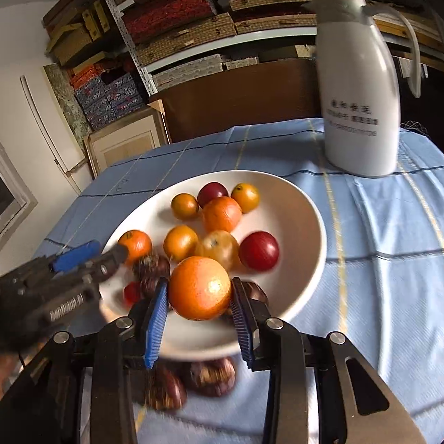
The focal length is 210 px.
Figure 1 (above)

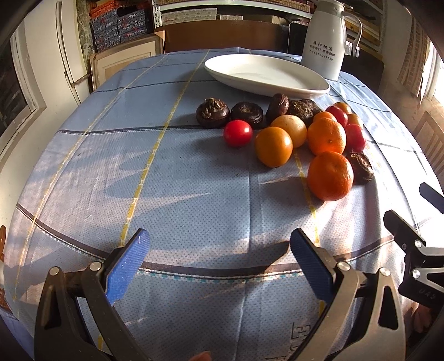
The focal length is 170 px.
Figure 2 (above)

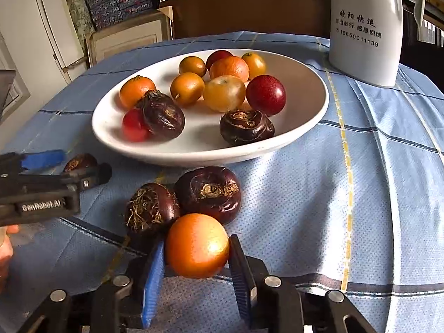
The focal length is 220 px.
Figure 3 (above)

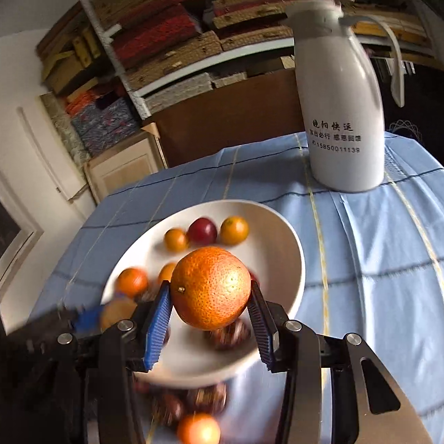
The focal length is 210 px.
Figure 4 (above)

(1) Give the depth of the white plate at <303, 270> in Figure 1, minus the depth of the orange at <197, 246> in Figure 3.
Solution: 63 mm
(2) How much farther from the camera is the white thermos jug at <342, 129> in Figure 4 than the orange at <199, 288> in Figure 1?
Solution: 110 mm
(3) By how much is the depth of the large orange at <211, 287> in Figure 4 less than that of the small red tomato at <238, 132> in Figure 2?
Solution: 66 mm
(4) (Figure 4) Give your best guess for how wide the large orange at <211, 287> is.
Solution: 41 mm
